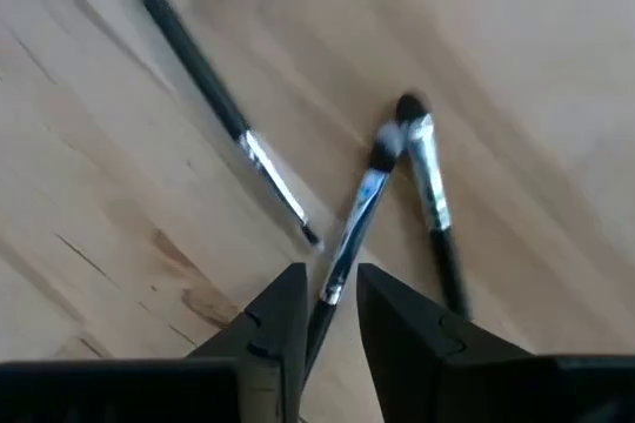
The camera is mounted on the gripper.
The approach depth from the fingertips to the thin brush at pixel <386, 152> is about 0.4in.
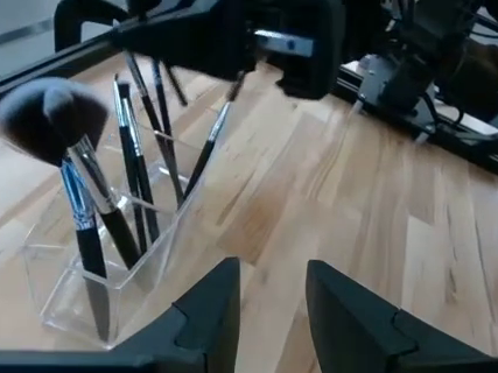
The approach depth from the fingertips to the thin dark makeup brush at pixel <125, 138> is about 6.4in.
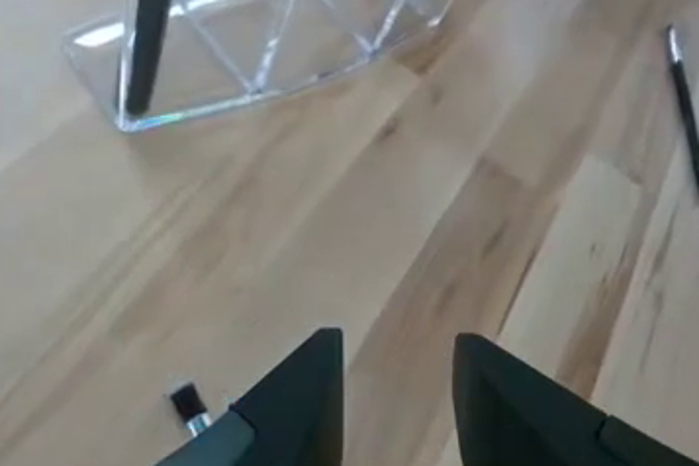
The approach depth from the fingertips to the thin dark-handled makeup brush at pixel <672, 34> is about 13.1in.
